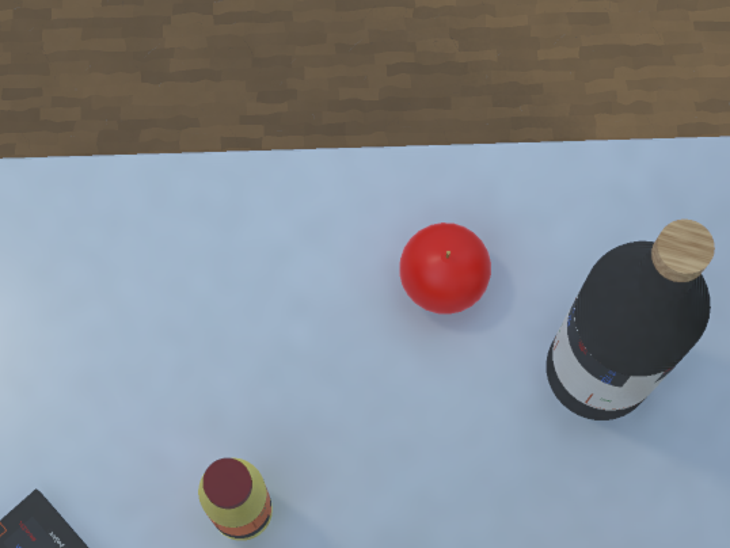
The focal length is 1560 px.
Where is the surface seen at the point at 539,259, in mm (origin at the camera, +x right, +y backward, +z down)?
(127, -1140, -10)

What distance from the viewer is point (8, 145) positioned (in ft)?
6.02

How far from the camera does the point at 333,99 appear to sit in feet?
6.08

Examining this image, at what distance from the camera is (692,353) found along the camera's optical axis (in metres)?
1.12

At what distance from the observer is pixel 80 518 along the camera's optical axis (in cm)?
108.6

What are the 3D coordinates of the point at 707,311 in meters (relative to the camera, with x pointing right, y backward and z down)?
(0.203, -0.931, 0.022)

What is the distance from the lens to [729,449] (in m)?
1.10

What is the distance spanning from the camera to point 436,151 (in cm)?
116.2

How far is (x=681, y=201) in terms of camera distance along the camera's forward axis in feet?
3.78

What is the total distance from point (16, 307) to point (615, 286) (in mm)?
454

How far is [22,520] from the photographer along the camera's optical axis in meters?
1.07

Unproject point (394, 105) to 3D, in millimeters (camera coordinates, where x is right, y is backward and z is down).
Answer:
(35, -1852, -200)

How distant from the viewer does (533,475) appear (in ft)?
3.60
